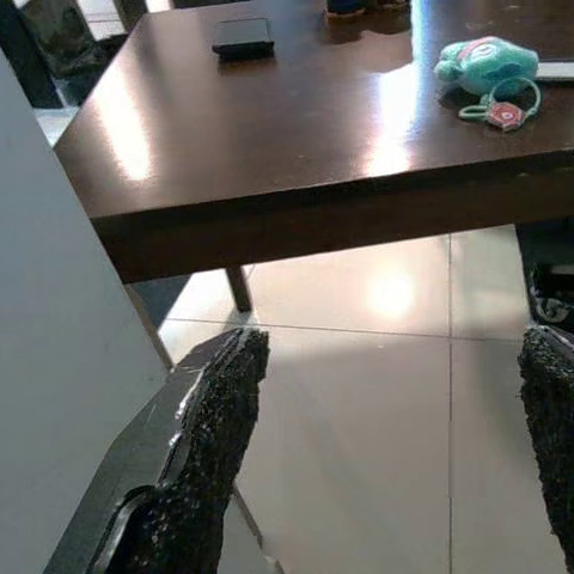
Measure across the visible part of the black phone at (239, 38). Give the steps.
Physical span ~ 7.8 cm
Endpoints: (214, 40), (271, 36)
Apparent span = sqrt((271 - 214)**2 + (40 - 36)**2) = 57 px
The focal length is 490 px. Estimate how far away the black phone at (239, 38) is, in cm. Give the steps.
Distance from the camera = focal length * physical span / apparent span = 490 * 7.8 / 57 = 67.1 cm
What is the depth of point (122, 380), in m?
0.365
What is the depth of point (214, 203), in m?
0.361
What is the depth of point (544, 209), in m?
0.391
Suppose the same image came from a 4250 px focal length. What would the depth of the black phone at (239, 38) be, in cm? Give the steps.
Distance from the camera = focal length * physical span / apparent span = 4250 * 7.8 / 57 = 581.6 cm
